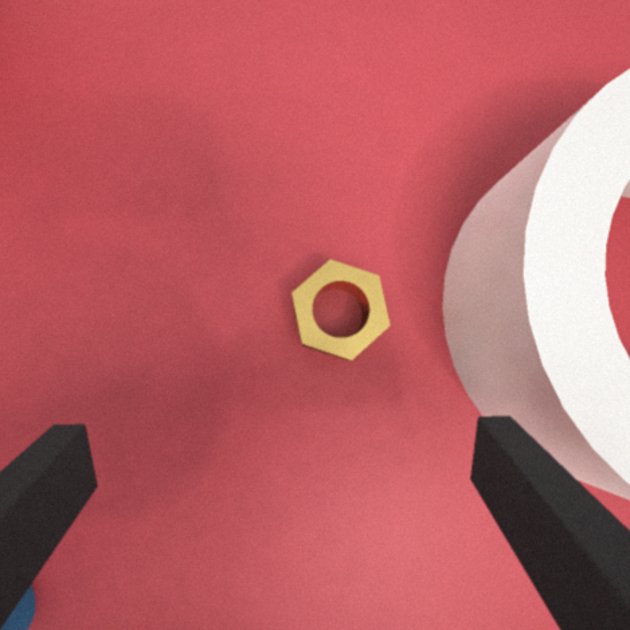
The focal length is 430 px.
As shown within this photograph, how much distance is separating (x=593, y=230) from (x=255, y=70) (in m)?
0.11

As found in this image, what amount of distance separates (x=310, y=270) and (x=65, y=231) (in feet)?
0.26

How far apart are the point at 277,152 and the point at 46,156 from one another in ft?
0.24

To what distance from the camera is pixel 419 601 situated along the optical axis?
0.13 metres

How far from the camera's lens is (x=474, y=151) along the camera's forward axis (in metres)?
0.15

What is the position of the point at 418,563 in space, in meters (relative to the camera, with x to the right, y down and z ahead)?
(0.031, 0.076, 0.129)

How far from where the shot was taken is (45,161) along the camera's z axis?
137 millimetres

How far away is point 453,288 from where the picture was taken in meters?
0.13

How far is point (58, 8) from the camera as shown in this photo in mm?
144

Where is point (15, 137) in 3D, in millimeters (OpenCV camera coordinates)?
(-97, -57, 138)

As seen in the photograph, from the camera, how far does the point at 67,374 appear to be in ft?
0.42

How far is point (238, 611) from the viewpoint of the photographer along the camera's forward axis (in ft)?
0.41

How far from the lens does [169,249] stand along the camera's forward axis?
0.447ft

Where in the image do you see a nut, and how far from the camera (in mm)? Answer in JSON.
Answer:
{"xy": [359, 290], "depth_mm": 127}

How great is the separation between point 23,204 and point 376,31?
130mm
